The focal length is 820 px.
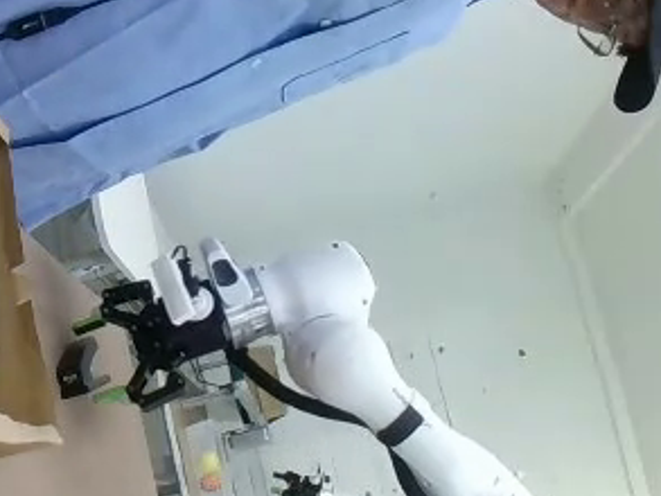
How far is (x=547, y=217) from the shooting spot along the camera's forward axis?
3734 mm

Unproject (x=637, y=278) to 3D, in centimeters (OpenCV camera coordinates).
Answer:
(122.7, 10.2, 312.9)

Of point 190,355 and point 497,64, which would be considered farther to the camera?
point 497,64

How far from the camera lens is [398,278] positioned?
3.668m

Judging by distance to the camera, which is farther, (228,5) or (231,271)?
(231,271)

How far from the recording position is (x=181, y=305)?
0.870m

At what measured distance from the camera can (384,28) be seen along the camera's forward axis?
0.755 meters

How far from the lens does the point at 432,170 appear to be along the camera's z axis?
353.2 centimetres

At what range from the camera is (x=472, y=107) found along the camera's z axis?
3.126 m

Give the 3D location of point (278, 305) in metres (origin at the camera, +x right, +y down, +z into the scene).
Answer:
(-0.058, 0.064, 0.918)

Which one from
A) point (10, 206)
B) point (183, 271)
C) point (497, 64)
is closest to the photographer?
point (10, 206)

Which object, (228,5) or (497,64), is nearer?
(228,5)

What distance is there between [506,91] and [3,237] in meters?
2.706

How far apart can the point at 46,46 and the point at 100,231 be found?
0.787 meters

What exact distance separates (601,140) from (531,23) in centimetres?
74.6

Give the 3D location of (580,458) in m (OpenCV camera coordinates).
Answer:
(1.102, 0.901, 3.384)

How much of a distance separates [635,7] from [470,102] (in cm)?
244.0

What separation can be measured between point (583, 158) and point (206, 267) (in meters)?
2.815

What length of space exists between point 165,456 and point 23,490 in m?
1.369

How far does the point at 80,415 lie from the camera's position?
867 mm

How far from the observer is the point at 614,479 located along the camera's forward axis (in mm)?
3348

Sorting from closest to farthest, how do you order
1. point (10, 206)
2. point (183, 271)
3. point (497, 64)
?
point (10, 206) → point (183, 271) → point (497, 64)

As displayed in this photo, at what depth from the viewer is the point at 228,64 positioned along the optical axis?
72.2 centimetres
